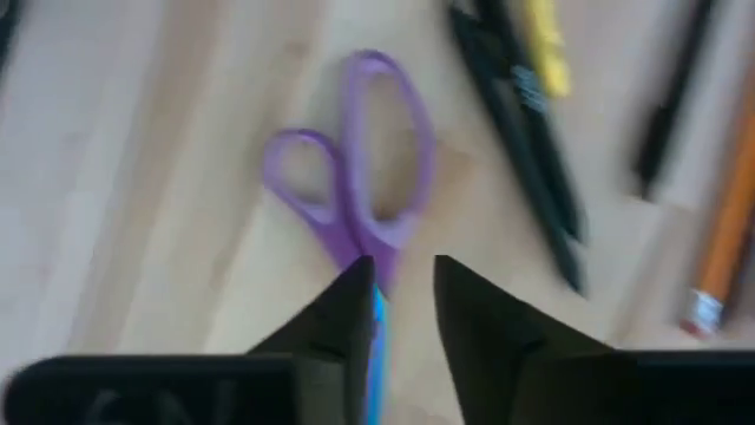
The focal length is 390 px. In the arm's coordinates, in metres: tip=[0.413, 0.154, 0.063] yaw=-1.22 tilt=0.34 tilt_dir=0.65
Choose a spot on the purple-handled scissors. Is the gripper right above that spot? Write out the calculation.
Purple-handled scissors: at (355, 236)
Where the gripper would land: (415, 247)
Error right in the picture ~ -0.027 m
Error up in the picture ~ 0.006 m
Picture right, in the arm's axes = (cos(yaw), sin(yaw)) = (cos(-1.22), sin(-1.22)) = (0.344, -0.939)
Picture up, in the arm's axes = (-sin(yaw), cos(yaw)) = (0.939, 0.344)
Move = error right * picture right + error up * picture up = -0.027 * (0.344, -0.939) + 0.006 * (0.939, 0.344) = (-0.004, 0.027) m
Goal = tip + move = (0.413, 0.154) + (-0.004, 0.027) = (0.409, 0.181) m
Distance to move = sqrt((-0.004)**2 + 0.027**2) = 0.027 m
Lined up (within 0.02 m)? 0.027 >= 0.02, so no
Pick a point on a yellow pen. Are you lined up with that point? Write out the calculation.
Yellow pen: at (546, 40)
Where the gripper would land: (415, 247)
Error right in the picture ~ 0.055 m
Error up in the picture ~ 0.090 m
Picture right, in the arm's axes = (cos(yaw), sin(yaw)) = (cos(-1.22), sin(-1.22)) = (0.344, -0.939)
Picture up, in the arm's axes = (-sin(yaw), cos(yaw)) = (0.939, 0.344)
Move = error right * picture right + error up * picture up = 0.055 * (0.344, -0.939) + 0.090 * (0.939, 0.344) = (0.103, -0.021) m
Goal = tip + move = (0.413, 0.154) + (0.103, -0.021) = (0.516, 0.133) m
Distance to move = sqrt(0.103**2 + (-0.021)**2) = 0.105 m
Lined up (within 0.02 m)? 0.105 >= 0.02, so no
